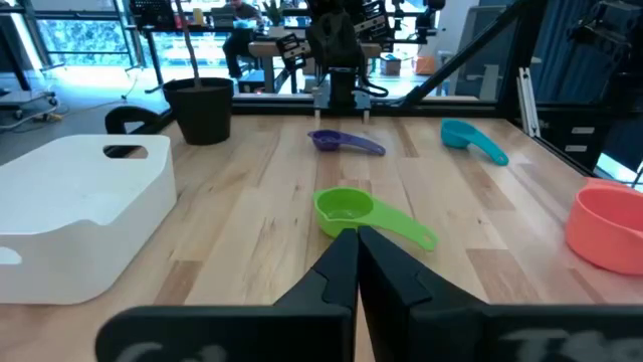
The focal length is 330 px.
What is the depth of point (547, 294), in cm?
30.2
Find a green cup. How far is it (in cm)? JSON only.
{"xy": [349, 209], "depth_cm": 38.8}
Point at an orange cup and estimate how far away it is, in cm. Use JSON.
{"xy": [604, 229], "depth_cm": 30.0}
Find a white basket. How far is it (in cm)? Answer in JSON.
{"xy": [87, 201], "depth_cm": 41.0}
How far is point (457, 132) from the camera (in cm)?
58.3
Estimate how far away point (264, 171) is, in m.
0.512
